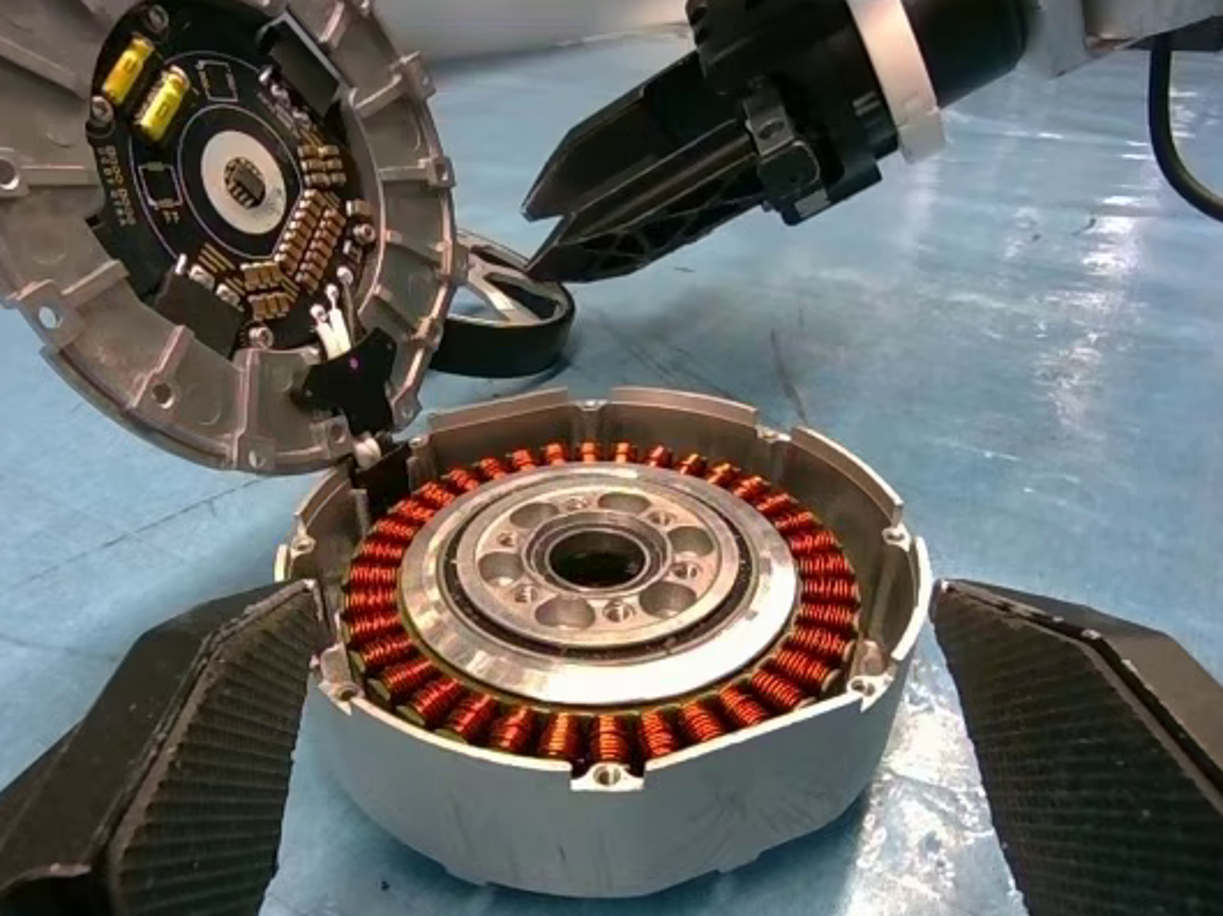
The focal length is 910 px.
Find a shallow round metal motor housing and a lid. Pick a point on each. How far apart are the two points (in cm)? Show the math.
Shallow round metal motor housing: at (633, 612), depth ≈ 12.8 cm
Lid: at (197, 174), depth ≈ 13.6 cm
Difference across the image ≈ 9.2 cm
Depth difference = 13.6 − 12.8 = 0.8 cm
Total distance = √(difference across the image² + depth difference²) = √(9.2² + 0.8²) = 9.2 cm
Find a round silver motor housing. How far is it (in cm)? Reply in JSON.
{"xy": [506, 820], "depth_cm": 10.6}
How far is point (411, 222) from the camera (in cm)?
16.9
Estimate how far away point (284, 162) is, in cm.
14.9
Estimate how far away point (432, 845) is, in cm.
11.5
